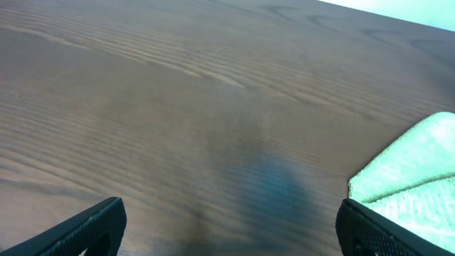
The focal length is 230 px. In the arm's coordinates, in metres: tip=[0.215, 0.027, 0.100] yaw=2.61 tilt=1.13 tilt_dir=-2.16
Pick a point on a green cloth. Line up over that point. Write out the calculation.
Green cloth: pixel (403, 185)
Where the gripper would land: below the picture
Gap right in the picture ≈ 0.204 m
Gap up in the picture ≈ 0.073 m
Picture right, in the arm's axes = (cos(yaw), sin(yaw)) = (cos(2.61), sin(2.61)) = (-0.862, 0.507)
Picture up, in the arm's axes = (-sin(yaw), cos(yaw)) = (-0.507, -0.862)
Move = gap right × picture right + gap up × picture up = 0.204 × (-0.862, 0.507) + 0.073 × (-0.507, -0.862) = (-0.213, 0.041) m
Goal = tip + move = (0.215, 0.027) + (-0.213, 0.041) = (0.002, 0.068) m
Length of the move = √((-0.213)² + 0.041²) = 0.217 m
Lined up before the move (within 0.02 m)? 0.217 ≥ 0.02, so no
